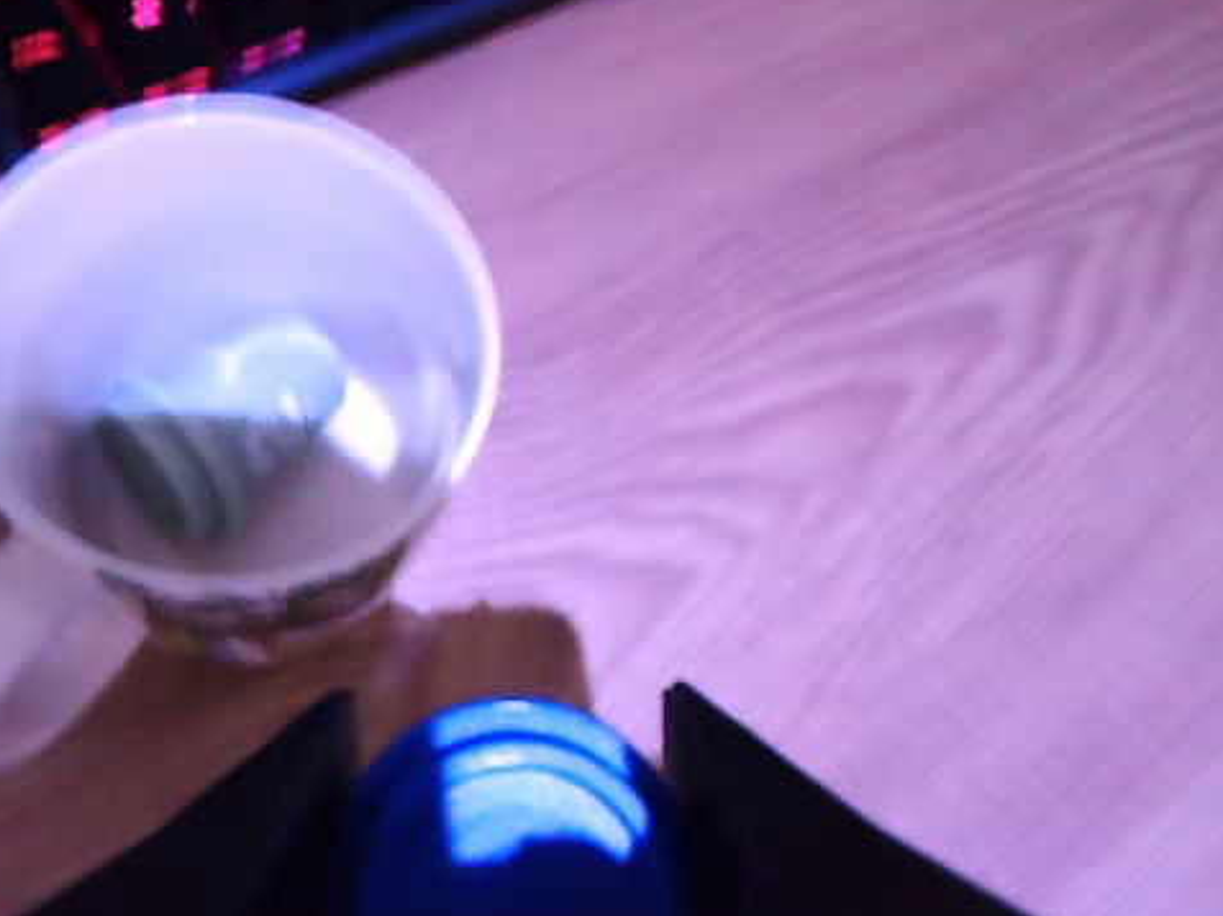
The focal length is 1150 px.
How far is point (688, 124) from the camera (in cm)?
29.6
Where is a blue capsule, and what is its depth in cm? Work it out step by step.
Pixel: (511, 878)
Edge pixels: (329, 885), (683, 885)
Size in the image = 683 - 329 = 354 px
Actual size ≈ 3.2 cm
Depth = focal length * actual size / size in the image = 1150 * 3.2 / 354 = 10.4 cm
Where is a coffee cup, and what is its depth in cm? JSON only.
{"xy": [214, 370], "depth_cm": 21.8}
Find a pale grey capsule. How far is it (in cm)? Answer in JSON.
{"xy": [214, 440], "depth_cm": 21.1}
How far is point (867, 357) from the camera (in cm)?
27.6
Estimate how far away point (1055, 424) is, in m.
0.275
